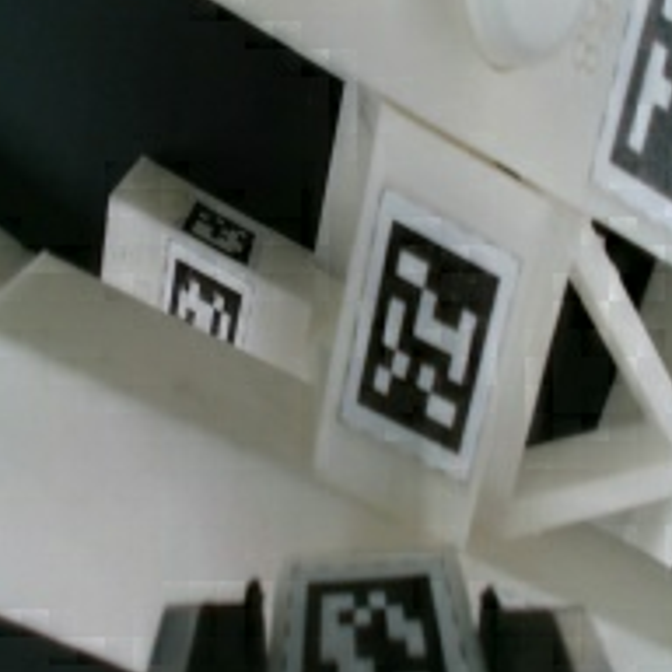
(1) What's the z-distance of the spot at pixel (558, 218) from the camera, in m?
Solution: About 0.104 m
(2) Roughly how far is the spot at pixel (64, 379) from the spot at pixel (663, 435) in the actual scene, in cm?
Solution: About 11.9 cm
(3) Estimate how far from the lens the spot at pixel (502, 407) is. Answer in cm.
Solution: About 11.0 cm
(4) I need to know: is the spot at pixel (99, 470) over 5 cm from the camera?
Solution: Yes
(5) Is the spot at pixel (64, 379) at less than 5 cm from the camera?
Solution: No
